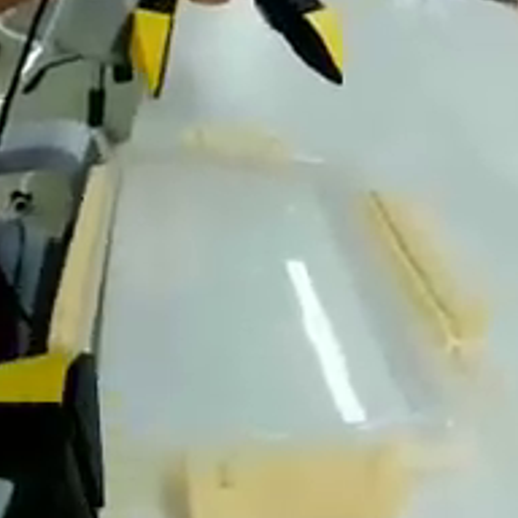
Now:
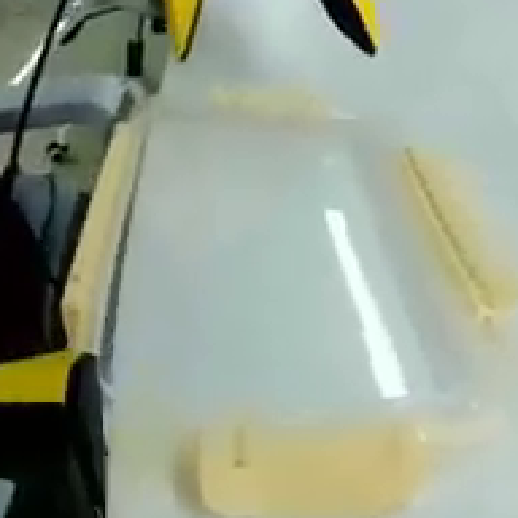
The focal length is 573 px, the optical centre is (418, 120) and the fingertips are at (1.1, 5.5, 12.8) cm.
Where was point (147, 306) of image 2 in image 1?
[126, 343]
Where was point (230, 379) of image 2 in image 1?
[212, 407]
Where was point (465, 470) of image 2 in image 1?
[443, 493]
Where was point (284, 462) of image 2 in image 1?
[270, 482]
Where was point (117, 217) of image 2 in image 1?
[96, 257]
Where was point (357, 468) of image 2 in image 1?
[342, 488]
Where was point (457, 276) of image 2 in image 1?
[425, 307]
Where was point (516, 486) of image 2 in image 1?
[495, 505]
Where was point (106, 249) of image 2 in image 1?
[88, 286]
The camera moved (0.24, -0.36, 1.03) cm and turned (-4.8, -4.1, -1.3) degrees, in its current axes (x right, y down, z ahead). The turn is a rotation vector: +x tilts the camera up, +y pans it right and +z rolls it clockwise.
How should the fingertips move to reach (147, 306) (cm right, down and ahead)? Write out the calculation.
Same point in image 1: (126, 343)
Lens distortion: too large to triangulate
Estimated depth ~ 17.0 cm
Right of the camera ~ -9.1 cm
Down from the camera ~ 6.3 cm
Offset = (right, down, depth) - fingertips = (-9.1, 6.3, 17.0) - (1.1, 5.5, 12.8) = (-10.2, 0.8, 4.2) cm
Is that point where the fingertips would close? no
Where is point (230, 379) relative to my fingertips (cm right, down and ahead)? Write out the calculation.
Same point in image 1: (212, 407)
Lens distortion: too large to triangulate
Estimated depth ~ 15.6 cm
Right of the camera ~ -5.8 cm
Down from the camera ~ 7.9 cm
Offset = (right, down, depth) - fingertips = (-5.8, 7.9, 15.6) - (1.1, 5.5, 12.8) = (-6.9, 2.4, 2.8) cm
Is that point where the fingertips would close? no
